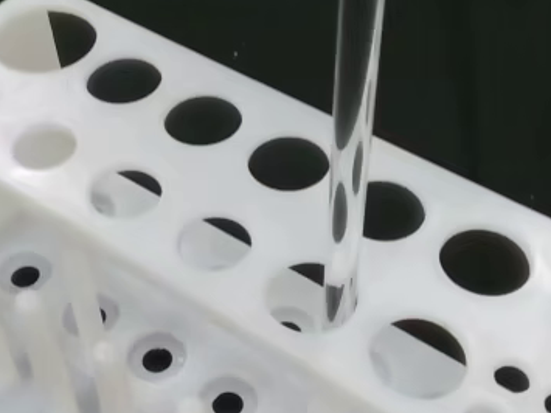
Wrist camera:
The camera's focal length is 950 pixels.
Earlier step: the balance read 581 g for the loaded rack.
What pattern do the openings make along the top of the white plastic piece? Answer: The round holes are arranged in neat parallel rows.
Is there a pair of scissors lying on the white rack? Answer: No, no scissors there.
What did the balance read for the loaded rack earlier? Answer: 581 g
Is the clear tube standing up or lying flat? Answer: Standing up
Of pixel (x=157, y=246) and the rod at (x=359, y=64), which is a longer way from the camera? Answer: Pixel (x=157, y=246)
